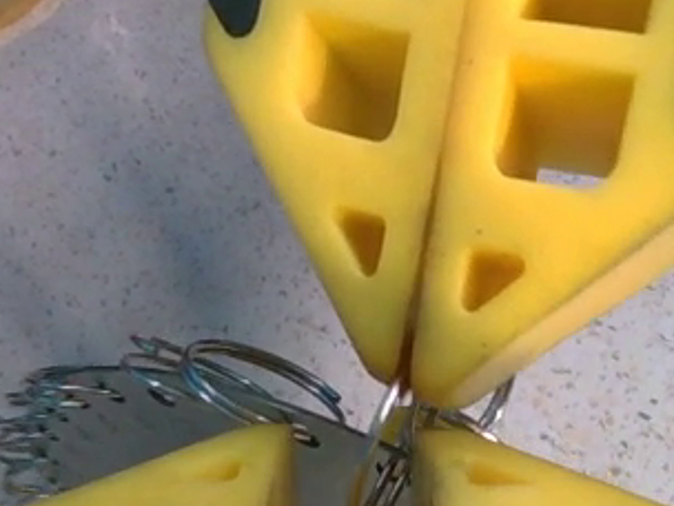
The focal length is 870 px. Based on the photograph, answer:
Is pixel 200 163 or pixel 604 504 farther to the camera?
pixel 200 163

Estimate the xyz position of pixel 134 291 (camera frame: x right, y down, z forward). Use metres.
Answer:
(-0.078, 0.014, 0.338)

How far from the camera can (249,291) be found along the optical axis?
0.34 metres

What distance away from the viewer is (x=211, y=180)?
0.38 meters

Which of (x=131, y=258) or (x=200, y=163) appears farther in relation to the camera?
(x=200, y=163)

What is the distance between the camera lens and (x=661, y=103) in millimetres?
67

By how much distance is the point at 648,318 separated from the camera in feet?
1.02

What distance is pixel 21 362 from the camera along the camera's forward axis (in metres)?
0.32

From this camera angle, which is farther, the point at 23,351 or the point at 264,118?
the point at 23,351

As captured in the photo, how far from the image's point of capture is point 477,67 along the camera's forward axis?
72 mm

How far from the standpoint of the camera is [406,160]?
7.5cm

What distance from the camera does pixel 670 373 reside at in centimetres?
29.5

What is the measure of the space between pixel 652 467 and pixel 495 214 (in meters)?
0.23

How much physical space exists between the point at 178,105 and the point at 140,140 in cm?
3.1

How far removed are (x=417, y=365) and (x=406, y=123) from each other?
22 millimetres

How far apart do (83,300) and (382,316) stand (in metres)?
0.28

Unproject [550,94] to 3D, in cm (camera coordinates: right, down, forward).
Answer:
(1.9, -1.4, 7.4)
